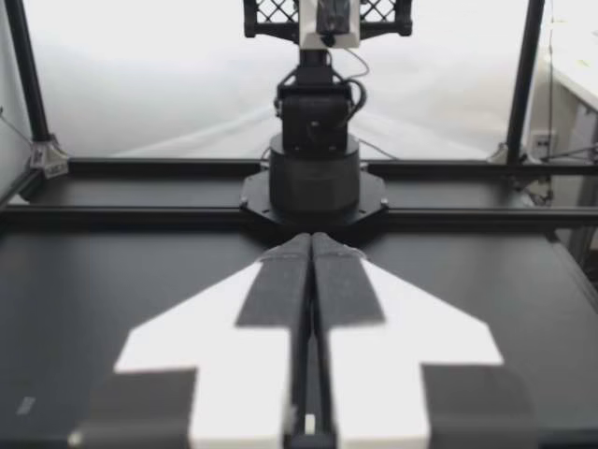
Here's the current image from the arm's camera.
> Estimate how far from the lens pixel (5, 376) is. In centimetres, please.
Estimated at 53.7 centimetres.
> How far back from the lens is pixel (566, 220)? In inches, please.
That's 30.5 inches.
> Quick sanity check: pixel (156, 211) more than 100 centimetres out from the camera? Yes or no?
no
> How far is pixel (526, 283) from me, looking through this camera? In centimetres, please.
Its depth is about 66.1 centimetres.
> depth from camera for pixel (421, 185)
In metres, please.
Roughly 0.891 metres from the viewpoint.
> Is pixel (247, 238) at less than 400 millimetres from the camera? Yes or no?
no
